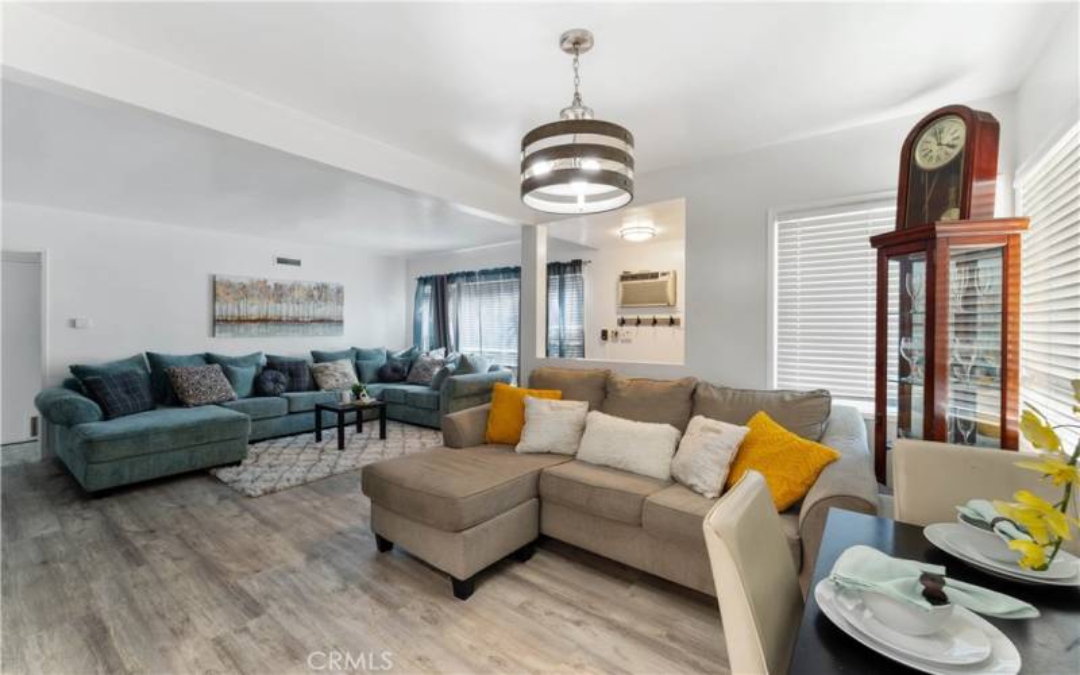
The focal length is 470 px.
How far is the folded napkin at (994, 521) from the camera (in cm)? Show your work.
Edge pixels: (959, 505), (1029, 538)
Actual span: about 19.3 cm
Span in the image = sqrt((1029 - 959)^2 + (538 - 505)^2) = 77 px
Depth = focal length * actual span / span in the image = 470 * 19.3 / 77 = 117.8 cm
